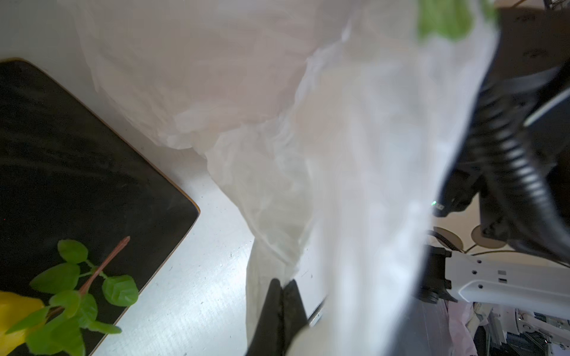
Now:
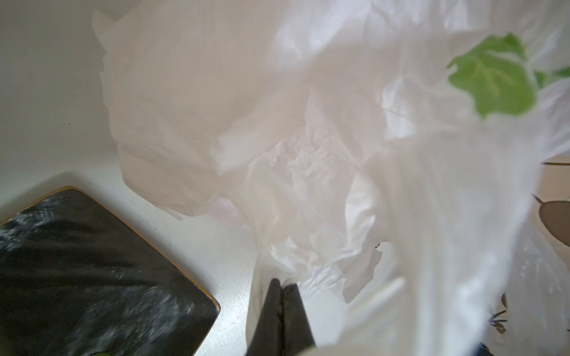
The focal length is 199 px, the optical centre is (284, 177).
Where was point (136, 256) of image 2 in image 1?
[106, 148]
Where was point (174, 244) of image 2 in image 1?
[149, 149]
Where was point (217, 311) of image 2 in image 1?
[198, 213]
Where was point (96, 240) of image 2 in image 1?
[59, 123]
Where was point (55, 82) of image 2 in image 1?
out of view
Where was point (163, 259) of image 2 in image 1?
[137, 155]
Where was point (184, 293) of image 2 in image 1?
[161, 193]
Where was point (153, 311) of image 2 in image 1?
[128, 206]
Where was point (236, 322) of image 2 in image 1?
[219, 236]
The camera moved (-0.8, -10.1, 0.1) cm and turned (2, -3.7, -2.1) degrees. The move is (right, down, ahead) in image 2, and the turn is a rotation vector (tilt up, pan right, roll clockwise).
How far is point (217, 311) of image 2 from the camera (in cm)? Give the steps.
Match in image 1: (198, 213)
Lens distortion: small, but non-square pixels can throw off triangulation
Depth: about 23.2 cm
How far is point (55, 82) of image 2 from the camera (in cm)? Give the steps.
Match in image 1: out of view, so can't triangulate
Depth: about 19.9 cm
